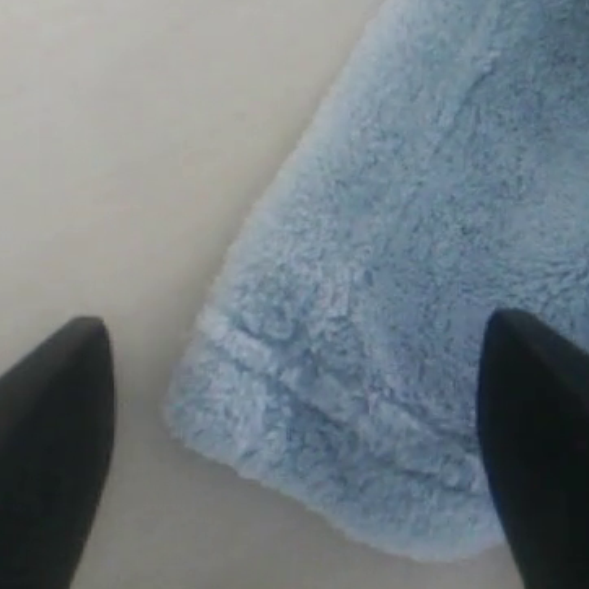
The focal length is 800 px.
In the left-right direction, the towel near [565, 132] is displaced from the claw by 5.1 centimetres right.
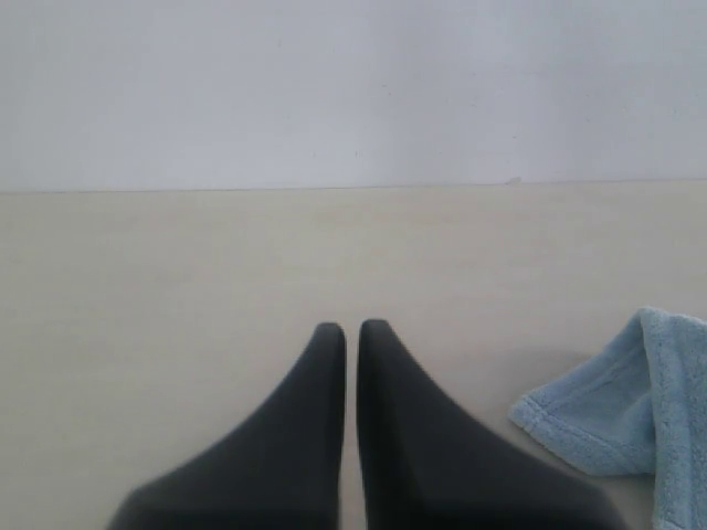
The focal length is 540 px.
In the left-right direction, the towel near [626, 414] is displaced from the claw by 18.4 centimetres right.
